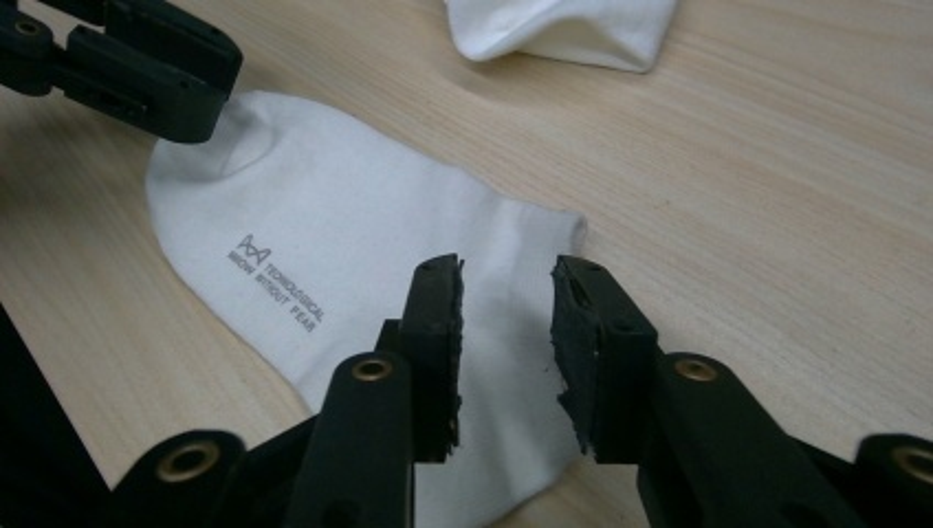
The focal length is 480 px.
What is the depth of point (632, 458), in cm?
7.4
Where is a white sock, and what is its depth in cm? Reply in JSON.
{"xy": [302, 210], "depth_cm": 16.2}
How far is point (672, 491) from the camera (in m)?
0.062
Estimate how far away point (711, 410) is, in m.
0.059
